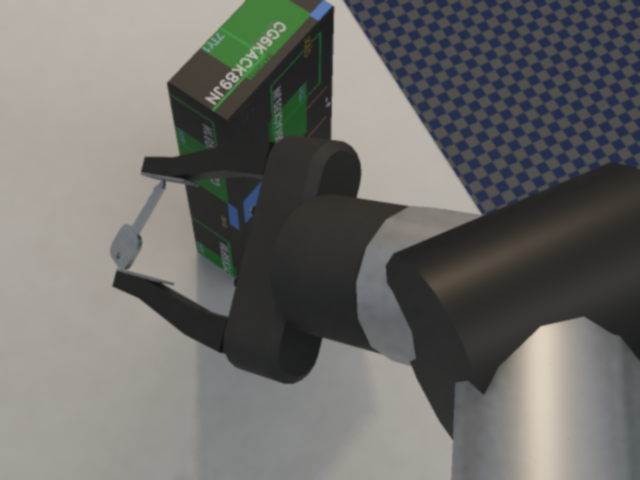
Work out how far the box at pixel (251, 101) is from the camera's viewpoint. Tell me briefly.

26.0 inches or so.

Is the spot at (36, 197) at a shallower depth than the key at pixel (130, 234)? True or false?

False

Quick one: depth of the spot at (495, 436)? Tell me briefly.

Around 16.4 inches.

